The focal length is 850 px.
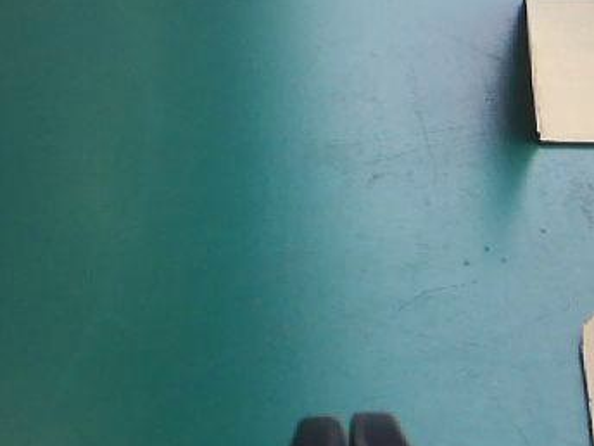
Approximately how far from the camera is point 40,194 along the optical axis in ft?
1.478

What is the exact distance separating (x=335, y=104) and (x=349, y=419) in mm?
226

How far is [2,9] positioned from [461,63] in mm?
329

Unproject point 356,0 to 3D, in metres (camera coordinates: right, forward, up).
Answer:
(0.041, 0.595, 0.153)

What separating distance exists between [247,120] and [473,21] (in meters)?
0.174

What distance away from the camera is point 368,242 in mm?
400

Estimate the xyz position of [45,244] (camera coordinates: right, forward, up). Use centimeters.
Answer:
(-12.1, 41.9, -1.1)

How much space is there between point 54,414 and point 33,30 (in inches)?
13.43

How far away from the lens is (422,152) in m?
0.451

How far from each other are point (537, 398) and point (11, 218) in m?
0.271

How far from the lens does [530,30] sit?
0.529m

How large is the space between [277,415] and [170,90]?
0.848 ft

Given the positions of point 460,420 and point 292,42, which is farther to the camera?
point 292,42

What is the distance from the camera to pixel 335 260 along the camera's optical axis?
1.286 feet

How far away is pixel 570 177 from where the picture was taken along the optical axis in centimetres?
42.5

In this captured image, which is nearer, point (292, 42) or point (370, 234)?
point (370, 234)

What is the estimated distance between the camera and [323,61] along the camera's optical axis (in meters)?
0.536

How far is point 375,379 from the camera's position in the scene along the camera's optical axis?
33.5 centimetres

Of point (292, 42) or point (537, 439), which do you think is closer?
point (537, 439)

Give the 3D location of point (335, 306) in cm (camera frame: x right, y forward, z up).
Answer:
(1.7, 36.8, -3.6)

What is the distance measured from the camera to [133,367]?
0.352 m
